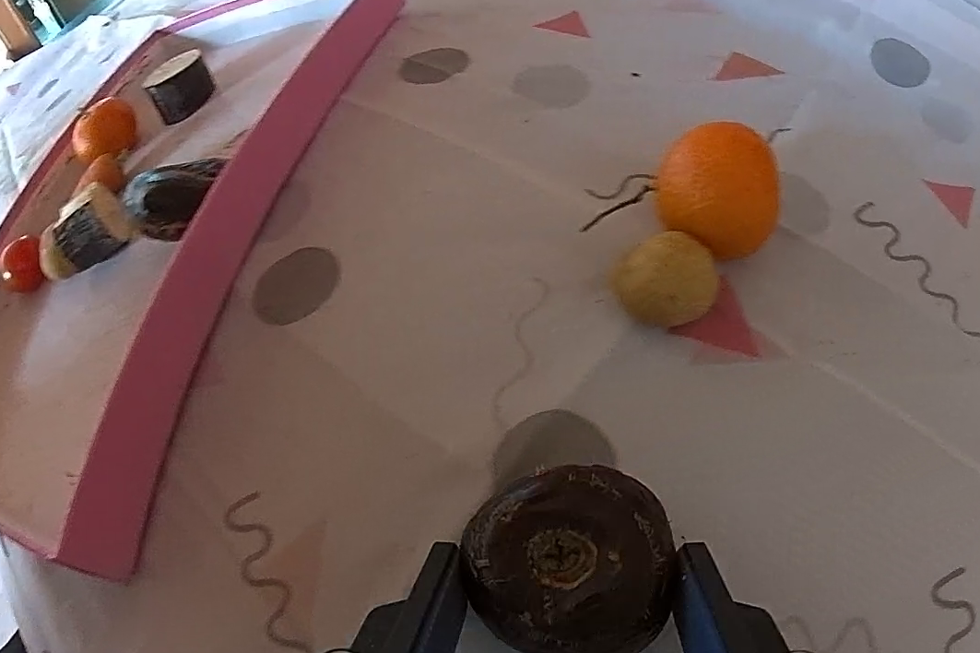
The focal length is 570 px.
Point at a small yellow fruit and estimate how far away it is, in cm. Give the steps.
Location: (664, 283)
Endpoints: (624, 308), (712, 254)
Span in pixels = √((712 - 624)² + (308 - 254)²) = 103 px
True span ≈ 2.8 cm
Depth = focal length · true span / span in pixels = 570 · 2.8 / 103 = 15.5 cm
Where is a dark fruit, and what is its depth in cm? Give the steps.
Location: (567, 553)
Endpoints: (463, 564), (677, 564)
Span in pixels = 677 - 463 = 214 px
True span ≈ 4.3 cm
Depth = focal length · true span / span in pixels = 570 · 4.3 / 214 = 11.5 cm
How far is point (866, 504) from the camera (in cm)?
13.5
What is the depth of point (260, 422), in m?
0.149
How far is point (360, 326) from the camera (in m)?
0.160
